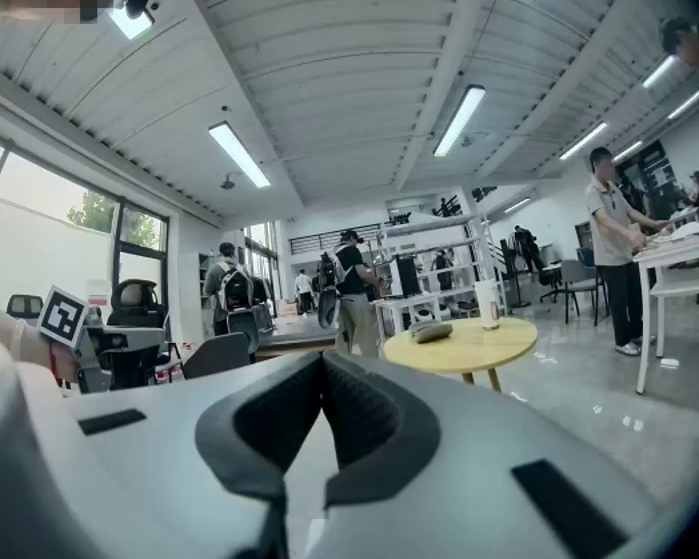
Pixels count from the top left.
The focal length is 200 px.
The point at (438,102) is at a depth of 160.5 cm.
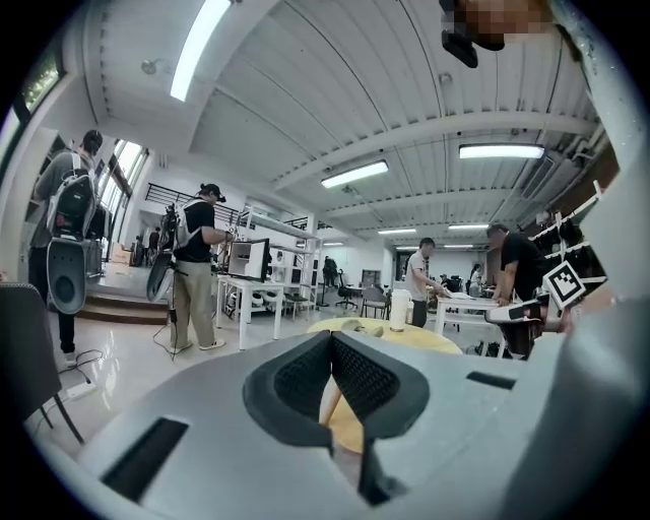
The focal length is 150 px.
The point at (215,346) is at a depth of 128.7 cm.
